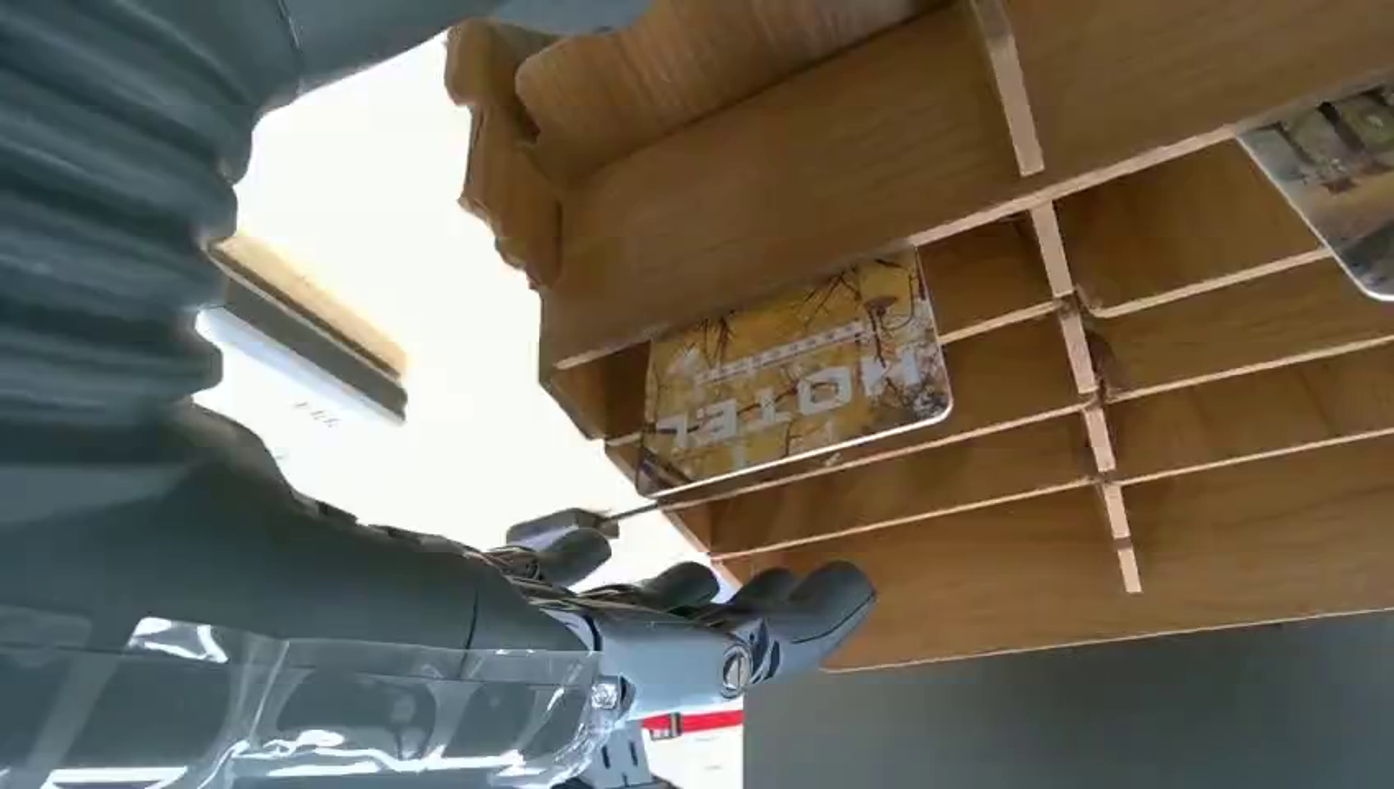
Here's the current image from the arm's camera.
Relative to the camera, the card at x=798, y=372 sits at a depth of 0.121 m.
